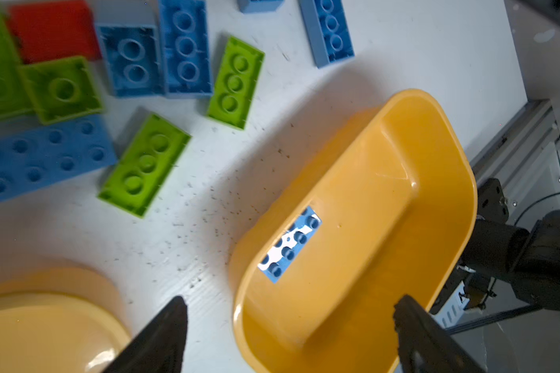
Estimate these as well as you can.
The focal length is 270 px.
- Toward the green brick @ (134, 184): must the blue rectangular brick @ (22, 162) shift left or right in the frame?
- right
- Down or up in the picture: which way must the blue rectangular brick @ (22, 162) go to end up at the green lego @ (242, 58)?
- up
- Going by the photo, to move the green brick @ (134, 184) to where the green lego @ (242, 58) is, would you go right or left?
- right
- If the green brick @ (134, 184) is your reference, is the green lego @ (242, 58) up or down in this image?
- up
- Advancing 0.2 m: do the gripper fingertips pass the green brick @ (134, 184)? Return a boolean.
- true
